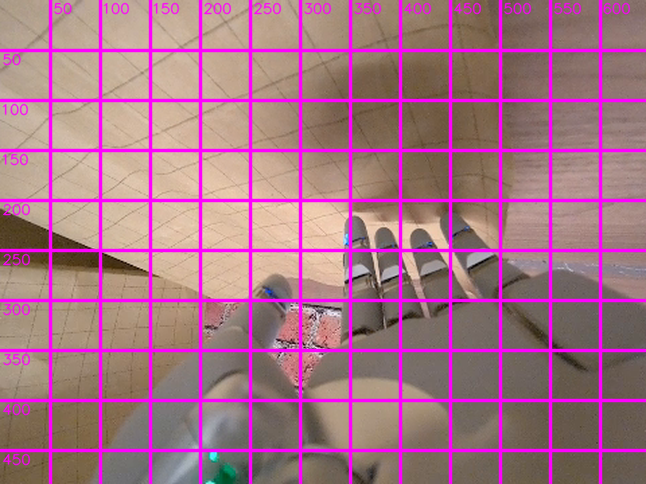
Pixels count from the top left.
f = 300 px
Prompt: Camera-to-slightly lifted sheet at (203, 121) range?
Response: approximately 12.9 centimeters

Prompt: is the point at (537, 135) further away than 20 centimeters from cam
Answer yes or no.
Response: no

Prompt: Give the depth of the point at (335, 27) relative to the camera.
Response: approximately 9.1 centimeters

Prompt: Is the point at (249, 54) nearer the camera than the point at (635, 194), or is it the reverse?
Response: the point at (249, 54)

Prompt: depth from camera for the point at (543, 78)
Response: approximately 9.8 centimeters

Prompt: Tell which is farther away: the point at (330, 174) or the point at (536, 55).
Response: the point at (330, 174)

